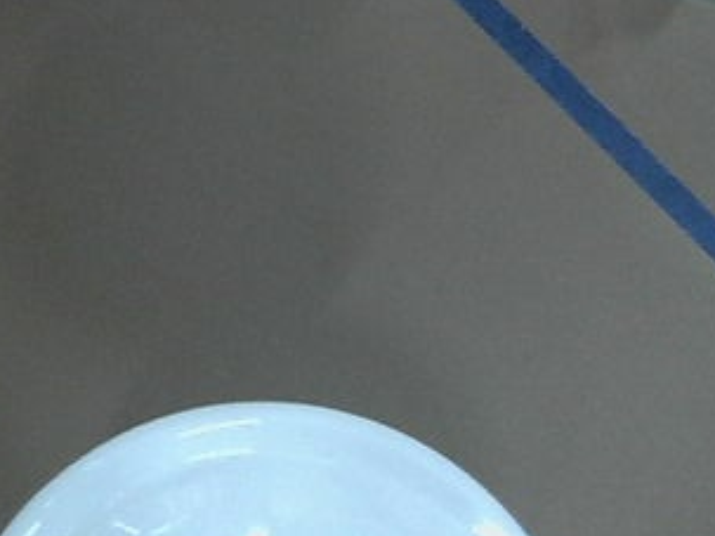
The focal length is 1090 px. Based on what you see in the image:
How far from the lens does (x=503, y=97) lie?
322mm

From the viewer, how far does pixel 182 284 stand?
1.021 ft

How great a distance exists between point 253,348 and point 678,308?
0.12 metres

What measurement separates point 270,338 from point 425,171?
66 mm

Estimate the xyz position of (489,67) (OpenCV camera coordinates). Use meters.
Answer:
(0.037, -0.058, 0.321)

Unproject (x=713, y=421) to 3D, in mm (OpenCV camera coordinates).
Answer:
(100, 43, 330)

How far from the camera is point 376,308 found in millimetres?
318

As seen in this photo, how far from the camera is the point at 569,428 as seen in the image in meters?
0.33

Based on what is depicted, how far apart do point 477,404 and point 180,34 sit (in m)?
0.14

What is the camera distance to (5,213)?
30.5 cm

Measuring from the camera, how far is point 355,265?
0.32 metres

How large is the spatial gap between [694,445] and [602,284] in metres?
0.05

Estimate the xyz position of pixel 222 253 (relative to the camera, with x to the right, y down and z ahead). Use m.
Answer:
(-0.038, -0.004, 0.313)

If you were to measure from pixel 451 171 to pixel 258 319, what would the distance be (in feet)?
0.23

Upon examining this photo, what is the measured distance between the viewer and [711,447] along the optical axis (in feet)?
1.08

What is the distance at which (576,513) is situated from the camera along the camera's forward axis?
326 mm

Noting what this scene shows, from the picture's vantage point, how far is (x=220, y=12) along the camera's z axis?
31.1 centimetres

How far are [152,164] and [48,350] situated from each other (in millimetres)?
61
